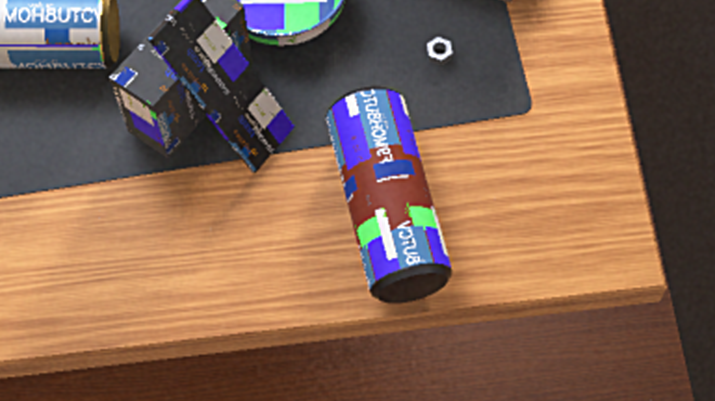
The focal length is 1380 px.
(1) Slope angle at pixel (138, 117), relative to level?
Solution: About 90 deg.
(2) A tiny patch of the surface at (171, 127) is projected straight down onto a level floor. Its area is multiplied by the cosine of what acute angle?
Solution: About 90 deg.
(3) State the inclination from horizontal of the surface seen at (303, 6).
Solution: About 0 deg.
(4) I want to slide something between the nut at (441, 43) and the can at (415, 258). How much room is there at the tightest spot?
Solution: About 0.05 m.
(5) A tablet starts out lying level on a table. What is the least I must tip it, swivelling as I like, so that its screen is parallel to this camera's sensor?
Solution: About 25 deg.
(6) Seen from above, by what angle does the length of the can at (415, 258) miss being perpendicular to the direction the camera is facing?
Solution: About 77 deg.
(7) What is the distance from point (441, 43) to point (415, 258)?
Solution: About 0.19 m.
